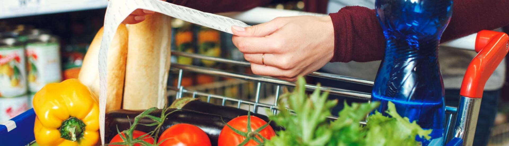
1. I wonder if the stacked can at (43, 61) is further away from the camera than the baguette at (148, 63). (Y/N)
Y
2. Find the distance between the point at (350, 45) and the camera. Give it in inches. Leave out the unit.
32.5
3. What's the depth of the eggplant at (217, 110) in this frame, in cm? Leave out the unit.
92.8
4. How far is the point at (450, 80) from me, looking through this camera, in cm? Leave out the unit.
105.7
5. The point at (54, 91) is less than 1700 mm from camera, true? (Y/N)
Y
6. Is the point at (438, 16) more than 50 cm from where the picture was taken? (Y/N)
Y
